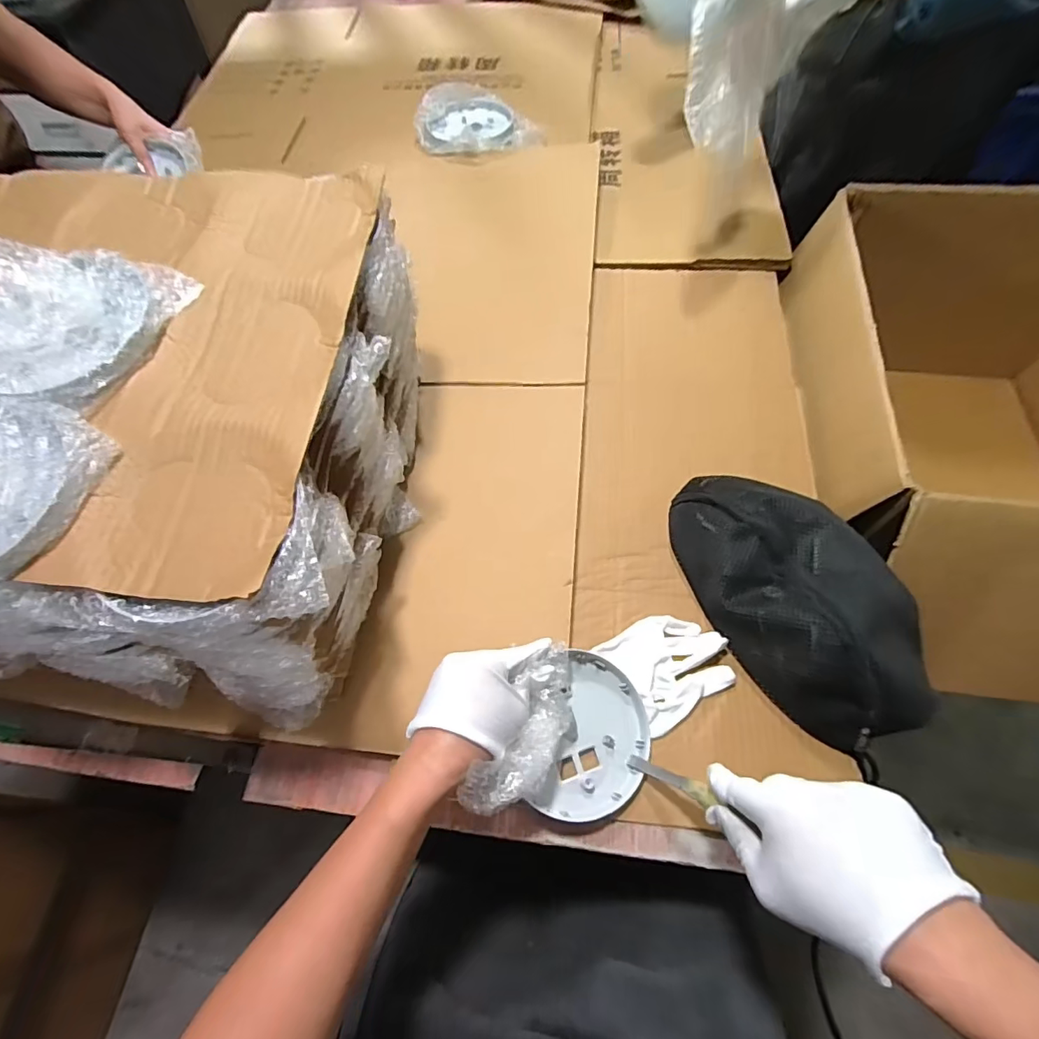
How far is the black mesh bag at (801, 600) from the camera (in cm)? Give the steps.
Edge pixels: (696, 477), (908, 731)
Real size: about 30.2 cm
Apparent size = sqrt((908 - 696)^2 + (731 - 477)^2) = 331 px
Focal length: about 500 px
Distance = focal length * real size / apparent size = 500 * 30.2 / 331 = 45.6 cm
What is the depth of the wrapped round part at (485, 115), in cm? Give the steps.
Edge pixels: (415, 132), (540, 132)
Real size: about 19.6 cm
Apparent size = 540 - 415 = 125 px
Distance = focal length * real size / apparent size = 500 * 19.6 / 125 = 78.4 cm
